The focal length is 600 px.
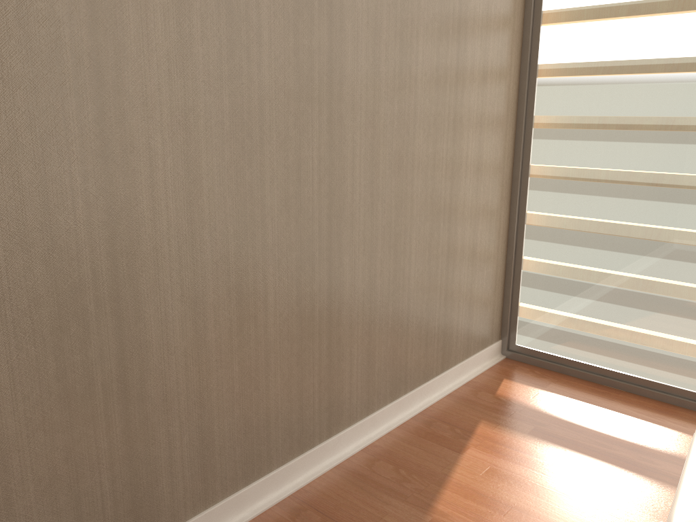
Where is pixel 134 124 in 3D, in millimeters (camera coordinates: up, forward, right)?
(419, 1853, -655)

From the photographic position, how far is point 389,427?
125 inches

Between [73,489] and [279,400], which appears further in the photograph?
[279,400]

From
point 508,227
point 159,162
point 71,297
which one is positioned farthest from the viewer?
point 508,227

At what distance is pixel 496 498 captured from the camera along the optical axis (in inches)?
103

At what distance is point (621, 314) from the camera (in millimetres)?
3614

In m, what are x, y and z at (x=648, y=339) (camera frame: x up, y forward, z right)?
(-0.46, 3.54, 1.76)

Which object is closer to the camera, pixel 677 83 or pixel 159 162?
pixel 159 162

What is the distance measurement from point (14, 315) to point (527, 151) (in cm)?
309

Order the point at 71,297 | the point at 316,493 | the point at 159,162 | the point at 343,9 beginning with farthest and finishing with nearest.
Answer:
the point at 316,493 > the point at 343,9 > the point at 159,162 > the point at 71,297

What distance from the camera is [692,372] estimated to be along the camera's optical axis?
3.41 metres

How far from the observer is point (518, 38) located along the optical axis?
3.65m

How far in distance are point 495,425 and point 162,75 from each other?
2.42 m

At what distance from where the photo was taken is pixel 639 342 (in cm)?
357

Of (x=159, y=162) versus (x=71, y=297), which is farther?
(x=159, y=162)

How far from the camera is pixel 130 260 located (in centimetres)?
192

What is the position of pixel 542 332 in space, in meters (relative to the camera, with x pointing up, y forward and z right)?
(-0.47, 3.97, 1.28)

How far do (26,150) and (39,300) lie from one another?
42 centimetres

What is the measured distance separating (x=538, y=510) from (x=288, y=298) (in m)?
1.38

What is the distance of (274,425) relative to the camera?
255cm

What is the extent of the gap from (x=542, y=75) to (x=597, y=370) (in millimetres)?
1855

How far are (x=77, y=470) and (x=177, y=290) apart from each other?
640 mm

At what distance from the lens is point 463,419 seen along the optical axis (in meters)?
3.30
